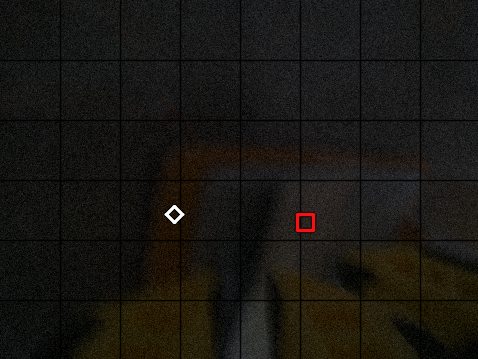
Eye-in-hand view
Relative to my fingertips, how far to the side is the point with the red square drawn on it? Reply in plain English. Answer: Laterally, the point with the red square drawn on it lies away from the gripper tips by 0.8in to the right.
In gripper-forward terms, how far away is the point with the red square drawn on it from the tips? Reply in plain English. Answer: Along the tool axis, the point with the red square drawn on it sits beyond the tool tip by 0.9in.
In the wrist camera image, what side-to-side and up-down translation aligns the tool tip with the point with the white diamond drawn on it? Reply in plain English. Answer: The sideways and vertical offset from the gripper's axis to the point with the white diamond drawn on it is 0.7in to the left and 1.1in up.
